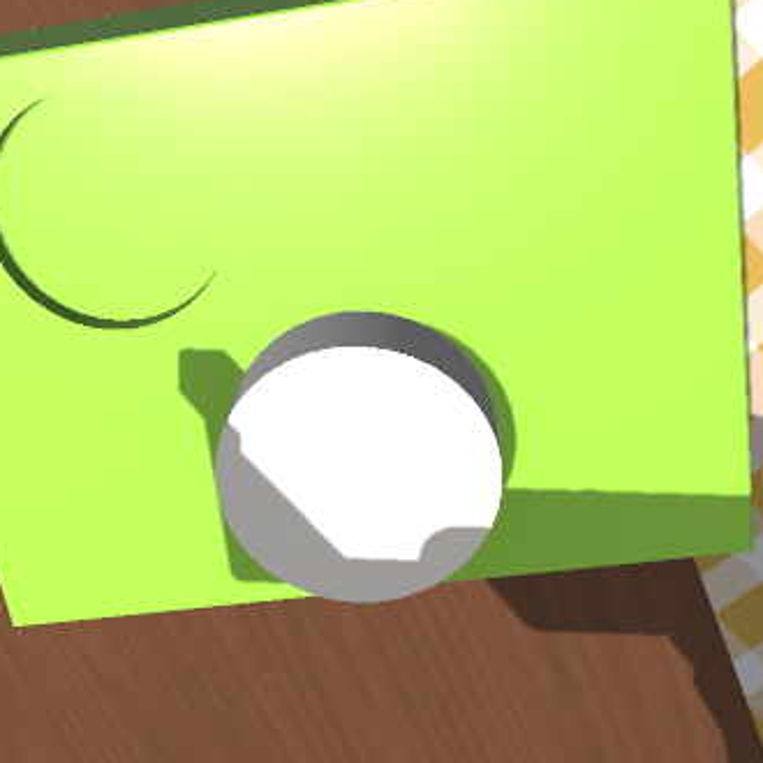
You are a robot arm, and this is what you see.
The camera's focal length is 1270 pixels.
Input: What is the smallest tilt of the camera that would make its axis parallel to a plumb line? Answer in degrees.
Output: 23°
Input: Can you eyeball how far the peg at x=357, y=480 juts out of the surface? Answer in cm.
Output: 1.7 centimeters
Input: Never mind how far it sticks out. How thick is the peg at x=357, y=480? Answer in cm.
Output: 4.7 centimeters
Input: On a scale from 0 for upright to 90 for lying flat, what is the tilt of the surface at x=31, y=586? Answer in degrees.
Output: 90°
